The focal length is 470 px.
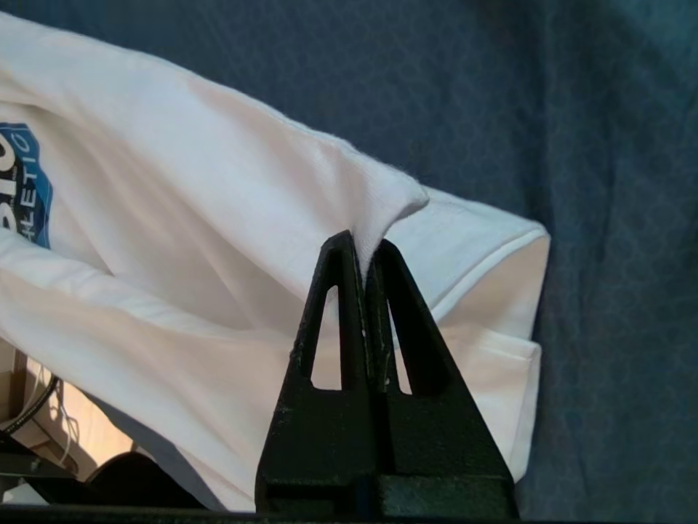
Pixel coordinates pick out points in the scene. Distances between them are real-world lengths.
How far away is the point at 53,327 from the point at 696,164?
36.9cm

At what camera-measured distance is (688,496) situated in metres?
0.15

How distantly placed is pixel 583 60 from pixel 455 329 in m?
0.10

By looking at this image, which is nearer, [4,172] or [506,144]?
[506,144]

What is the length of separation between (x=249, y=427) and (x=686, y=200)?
0.638ft

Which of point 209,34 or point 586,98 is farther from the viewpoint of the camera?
point 209,34

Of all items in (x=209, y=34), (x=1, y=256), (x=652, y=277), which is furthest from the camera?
(x=1, y=256)

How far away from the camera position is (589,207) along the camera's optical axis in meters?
0.16

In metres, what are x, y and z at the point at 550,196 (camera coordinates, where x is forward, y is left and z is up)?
(0.168, -0.069, 0.023)

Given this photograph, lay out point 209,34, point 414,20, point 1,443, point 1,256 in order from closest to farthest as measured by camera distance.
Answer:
point 414,20 → point 209,34 → point 1,256 → point 1,443

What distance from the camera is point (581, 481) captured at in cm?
16.6

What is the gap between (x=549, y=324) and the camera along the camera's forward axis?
0.17 meters

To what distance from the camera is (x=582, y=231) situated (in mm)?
162

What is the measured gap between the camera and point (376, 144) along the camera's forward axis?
0.657 ft

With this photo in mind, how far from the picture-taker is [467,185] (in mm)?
185

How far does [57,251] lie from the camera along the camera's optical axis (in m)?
0.31

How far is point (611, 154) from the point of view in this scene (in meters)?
0.15

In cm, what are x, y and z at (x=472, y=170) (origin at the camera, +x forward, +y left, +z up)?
(18.3, -4.7, 3.5)

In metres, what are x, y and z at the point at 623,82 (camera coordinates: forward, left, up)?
(0.151, -0.085, 0.056)

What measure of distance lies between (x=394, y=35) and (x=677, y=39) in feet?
0.31

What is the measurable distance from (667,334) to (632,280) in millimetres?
19

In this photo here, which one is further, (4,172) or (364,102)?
(4,172)
